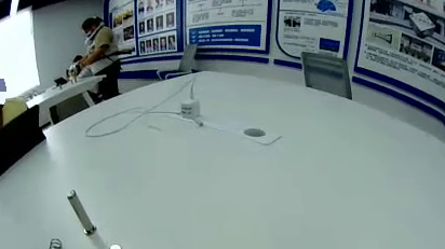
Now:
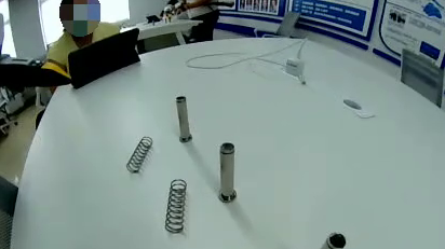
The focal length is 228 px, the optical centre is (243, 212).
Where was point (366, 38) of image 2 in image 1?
[265, 51]
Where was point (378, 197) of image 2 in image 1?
[298, 233]
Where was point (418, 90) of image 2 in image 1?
[325, 88]
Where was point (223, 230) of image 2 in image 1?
out of view
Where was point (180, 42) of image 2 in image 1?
[88, 103]
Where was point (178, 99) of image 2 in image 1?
[69, 196]
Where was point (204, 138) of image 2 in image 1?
[110, 222]
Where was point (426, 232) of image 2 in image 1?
[361, 248]
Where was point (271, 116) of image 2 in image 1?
[170, 177]
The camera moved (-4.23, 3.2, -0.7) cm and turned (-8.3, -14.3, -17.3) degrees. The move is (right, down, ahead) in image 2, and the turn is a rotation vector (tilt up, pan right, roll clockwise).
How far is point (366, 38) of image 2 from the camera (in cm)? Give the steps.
In image 1: (265, 51)
Lens distortion: too large to triangulate
Estimated depth ≈ 143.5 cm
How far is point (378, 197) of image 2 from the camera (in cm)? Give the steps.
In image 1: (298, 233)
Lens distortion: too large to triangulate
Estimated depth ≈ 22.6 cm
